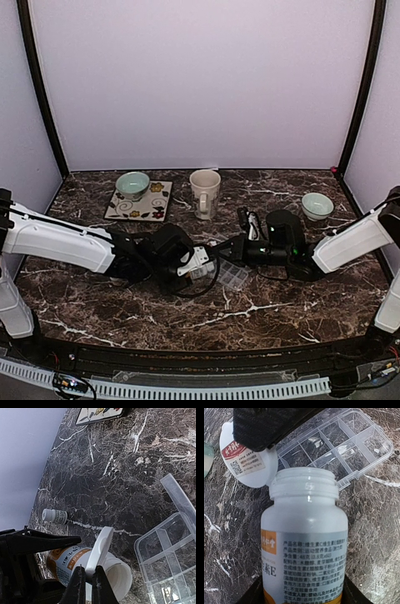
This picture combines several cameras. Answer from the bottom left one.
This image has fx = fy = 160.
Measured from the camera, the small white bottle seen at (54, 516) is 33.4 centimeters away.
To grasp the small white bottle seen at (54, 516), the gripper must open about 3.0 centimeters.
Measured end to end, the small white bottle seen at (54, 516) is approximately 5.6 centimeters.
